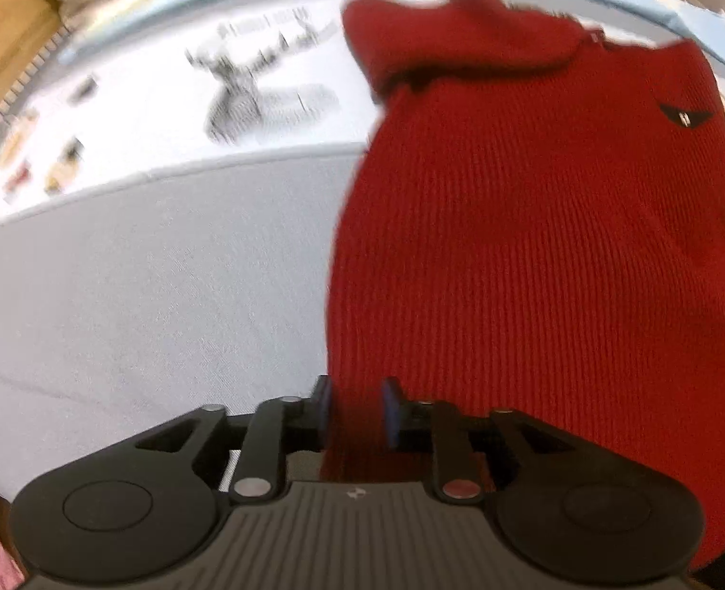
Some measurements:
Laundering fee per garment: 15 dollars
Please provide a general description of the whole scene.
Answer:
A dark red ribbed fabric item, apparently a garment, is spread over a grey surface. Beyond it lies a white material printed with a deer and other small pictures. A black gripper with two jaws is visible along the lower edge of the image.
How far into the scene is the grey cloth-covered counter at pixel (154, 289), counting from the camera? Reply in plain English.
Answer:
It's about 0.226 m away.
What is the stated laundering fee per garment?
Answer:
The stated laundering fee is 15 dollars per garment.
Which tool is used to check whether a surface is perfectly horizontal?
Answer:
A spirit level.
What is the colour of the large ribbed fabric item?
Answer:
Dark red.
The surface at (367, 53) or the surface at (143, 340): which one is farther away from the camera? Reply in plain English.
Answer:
The surface at (367, 53) is farther.
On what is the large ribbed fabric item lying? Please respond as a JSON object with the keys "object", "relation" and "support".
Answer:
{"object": "large ribbed fabric item", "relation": "on", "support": "grey surface"}
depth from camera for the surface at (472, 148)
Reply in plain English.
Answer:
Around 0.217 m.
